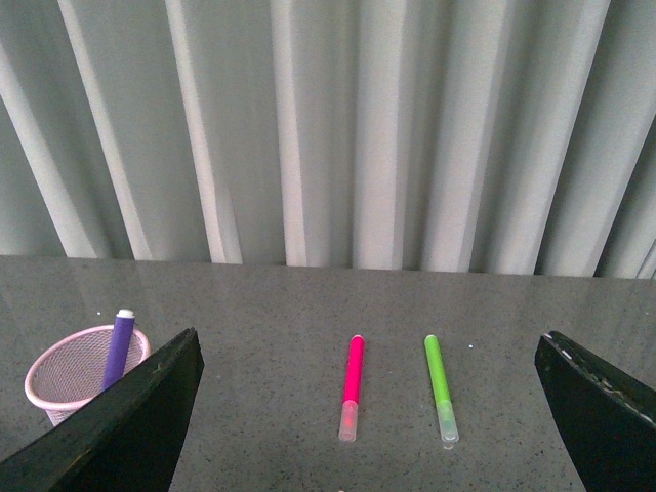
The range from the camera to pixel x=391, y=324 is 0.523 m.
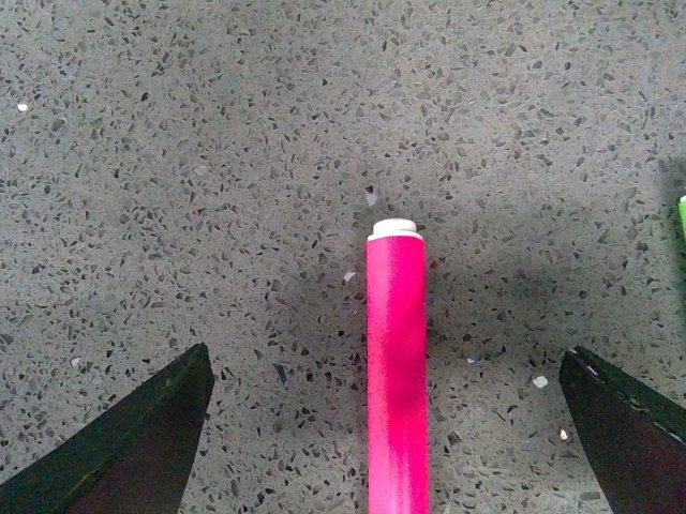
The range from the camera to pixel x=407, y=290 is 0.107 m.
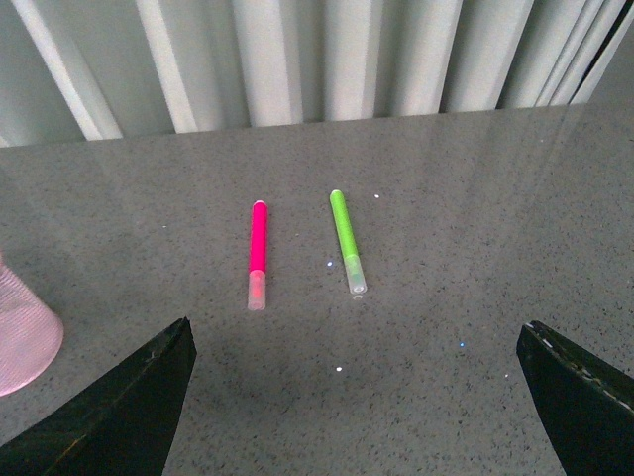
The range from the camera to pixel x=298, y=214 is 0.436 m.
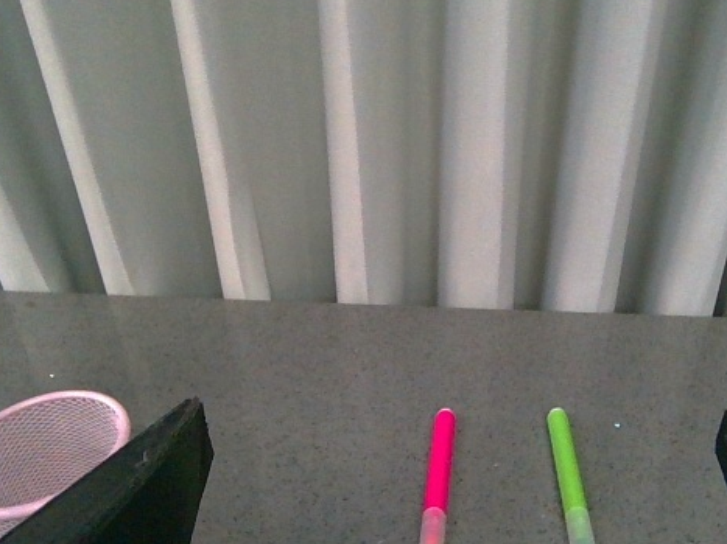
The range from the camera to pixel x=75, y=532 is 0.071 m.
